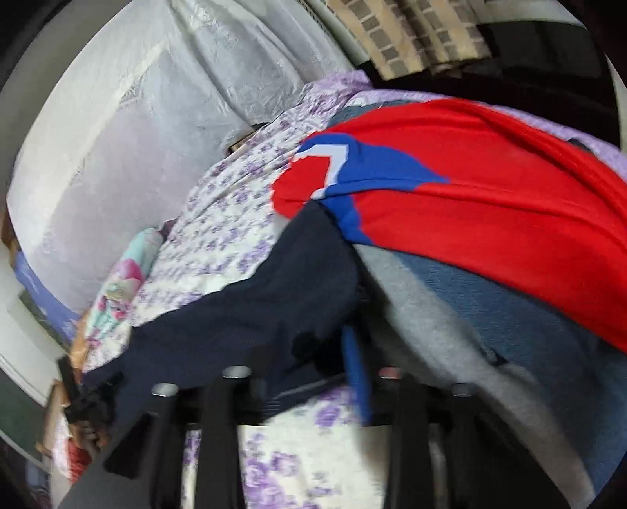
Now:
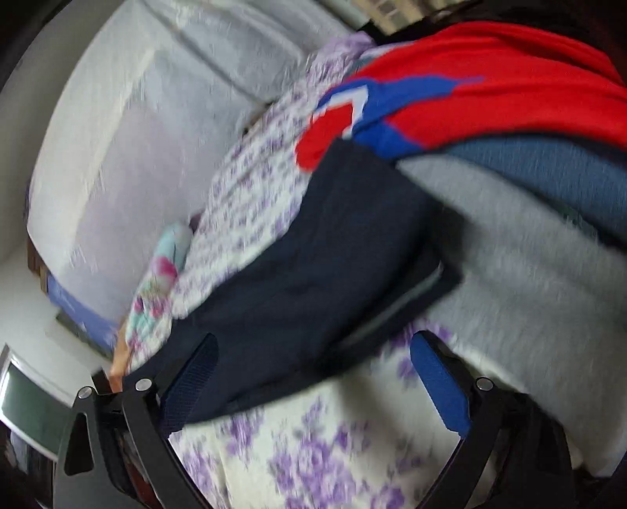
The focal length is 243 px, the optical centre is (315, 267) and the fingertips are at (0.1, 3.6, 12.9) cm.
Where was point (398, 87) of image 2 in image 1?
[376, 157]
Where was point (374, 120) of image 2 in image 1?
[344, 192]
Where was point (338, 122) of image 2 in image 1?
[313, 175]
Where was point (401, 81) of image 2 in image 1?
[381, 151]
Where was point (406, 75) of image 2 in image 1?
[387, 146]
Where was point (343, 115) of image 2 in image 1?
[320, 169]
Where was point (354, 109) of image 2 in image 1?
[330, 167]
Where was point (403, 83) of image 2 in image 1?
[381, 155]
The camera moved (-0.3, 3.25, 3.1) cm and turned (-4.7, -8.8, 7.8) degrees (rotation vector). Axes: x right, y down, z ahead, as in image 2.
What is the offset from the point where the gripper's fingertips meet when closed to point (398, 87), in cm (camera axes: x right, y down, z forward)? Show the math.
Same point in image 1: (376, 157)
Lens distortion: too large to triangulate
Depth ~ 15.4 cm
Right of the camera ~ 7.0 cm
Down from the camera ~ -15.2 cm
Offset = (right, down, depth) - fingertips = (7.0, -15.2, 15.4) - (0.1, 3.6, 12.9) = (6.9, -18.8, 2.5) cm
Between the fingers? no
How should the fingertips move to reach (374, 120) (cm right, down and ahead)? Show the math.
Same point in image 1: (344, 192)
Lens distortion: too large to triangulate
Depth ~ 16.2 cm
Right of the camera ~ 4.7 cm
Down from the camera ~ -11.7 cm
Offset = (right, down, depth) - fingertips = (4.7, -11.7, 16.2) - (0.1, 3.6, 12.9) = (4.6, -15.3, 3.3) cm
Between the fingers? no
